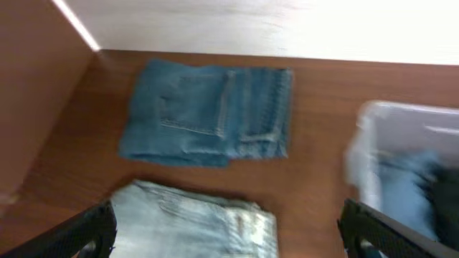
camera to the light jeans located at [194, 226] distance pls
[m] 0.385
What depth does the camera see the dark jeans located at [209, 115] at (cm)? 46.2
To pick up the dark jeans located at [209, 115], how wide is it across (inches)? 8.6
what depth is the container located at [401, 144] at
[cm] 38.5
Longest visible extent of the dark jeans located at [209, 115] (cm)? 33.1
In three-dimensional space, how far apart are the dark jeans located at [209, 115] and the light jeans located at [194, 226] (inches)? 8.0
